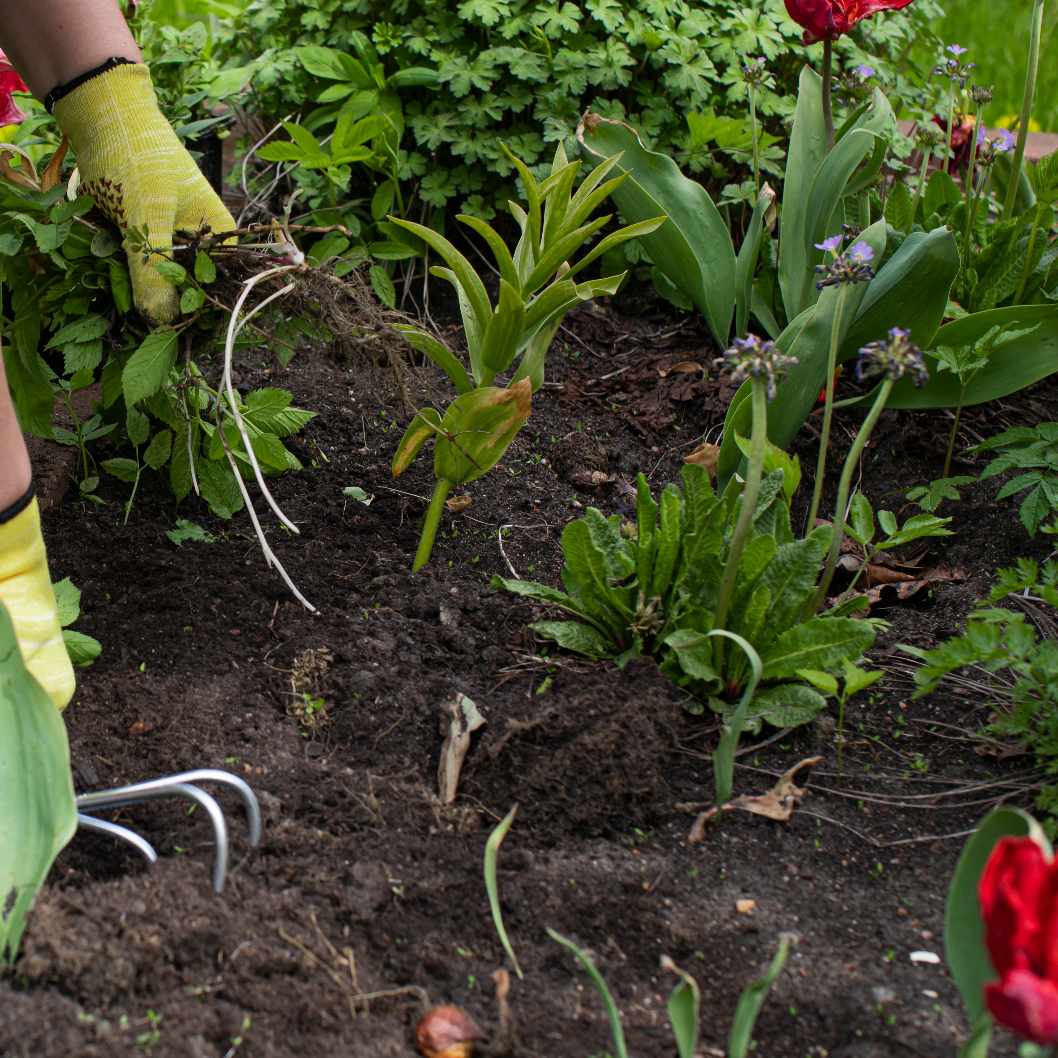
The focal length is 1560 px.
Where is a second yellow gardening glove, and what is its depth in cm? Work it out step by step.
Pixel: (139, 175)
Opposite edges: (101, 72), (176, 316)
Size in pixels = sqrt((176 - 101)**2 + (316 - 72)**2) = 255 px
True size ~ 14.0 cm
Depth = focal length * true size / size in pixels = 1560 * 14.0 / 255 = 85.6 cm
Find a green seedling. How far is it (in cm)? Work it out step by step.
Pixel: (507, 321)
Opposite edges: (413, 571), (579, 162)
Size in pixels = sqrt((579 - 413)**2 + (571 - 162)**2) = 441 px
True size ~ 24.1 cm
Depth = focal length * true size / size in pixels = 1560 * 24.1 / 441 = 85.3 cm
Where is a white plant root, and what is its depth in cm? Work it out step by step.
Pixel: (245, 433)
Opposite edges: (245, 283), (304, 608)
Size in pixels = sqrt((304 - 245)**2 + (608 - 283)**2) = 330 px
True size ~ 16.5 cm
Depth = focal length * true size / size in pixels = 1560 * 16.5 / 330 = 78.0 cm
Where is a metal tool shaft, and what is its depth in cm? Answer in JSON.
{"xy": [125, 796], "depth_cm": 66.2}
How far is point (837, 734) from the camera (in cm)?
76.3
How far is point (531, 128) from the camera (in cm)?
111.7
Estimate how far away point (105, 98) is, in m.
0.851
